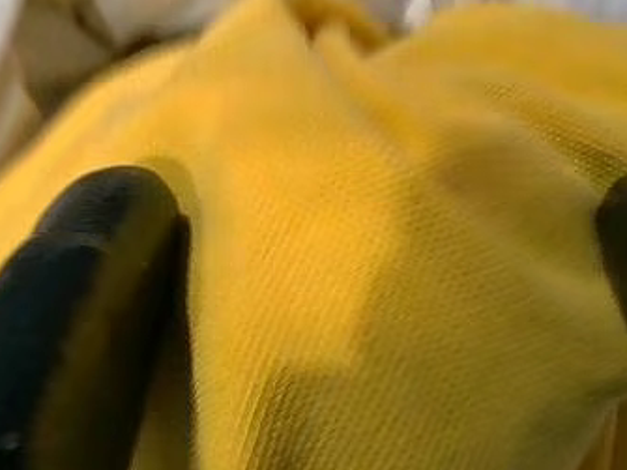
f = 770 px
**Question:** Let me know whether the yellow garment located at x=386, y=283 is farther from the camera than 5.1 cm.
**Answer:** Yes

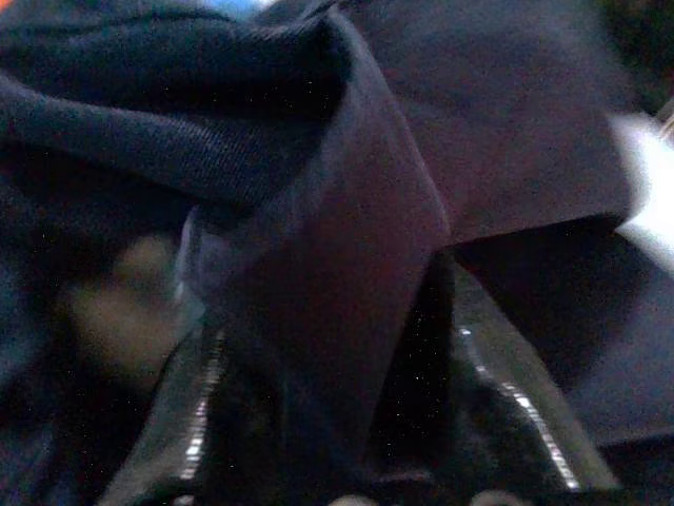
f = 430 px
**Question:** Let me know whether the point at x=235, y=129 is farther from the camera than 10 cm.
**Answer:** No

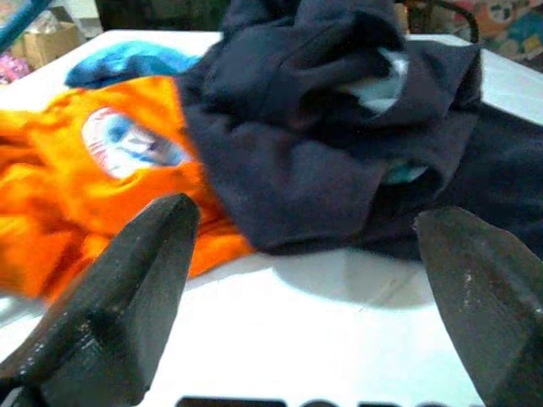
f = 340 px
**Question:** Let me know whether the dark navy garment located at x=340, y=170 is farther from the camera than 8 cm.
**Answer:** Yes

